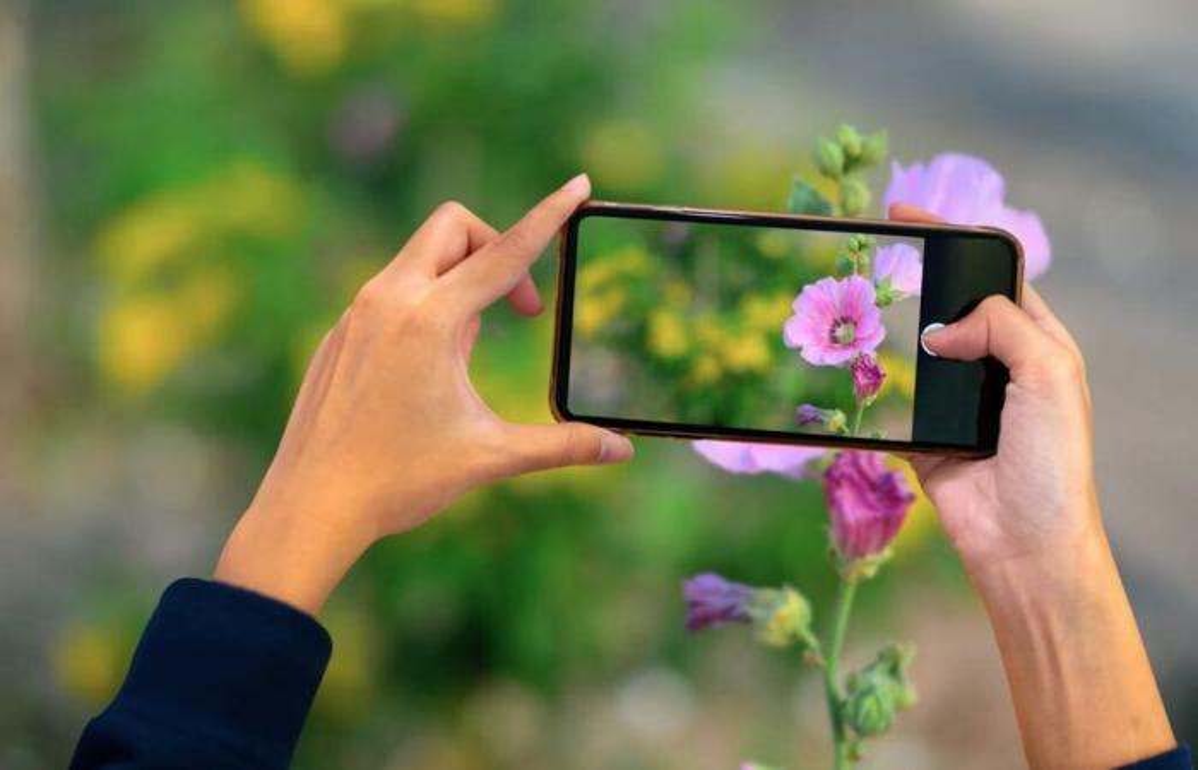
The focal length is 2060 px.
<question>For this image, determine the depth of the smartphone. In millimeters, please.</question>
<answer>726 millimetres</answer>
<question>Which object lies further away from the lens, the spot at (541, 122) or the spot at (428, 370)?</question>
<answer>the spot at (541, 122)</answer>
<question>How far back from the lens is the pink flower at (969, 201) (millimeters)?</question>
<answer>736 millimetres</answer>
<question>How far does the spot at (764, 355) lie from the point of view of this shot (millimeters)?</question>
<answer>726 millimetres</answer>
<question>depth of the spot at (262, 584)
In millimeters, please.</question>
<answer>647 millimetres</answer>
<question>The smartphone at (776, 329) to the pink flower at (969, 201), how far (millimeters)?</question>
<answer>84 millimetres</answer>
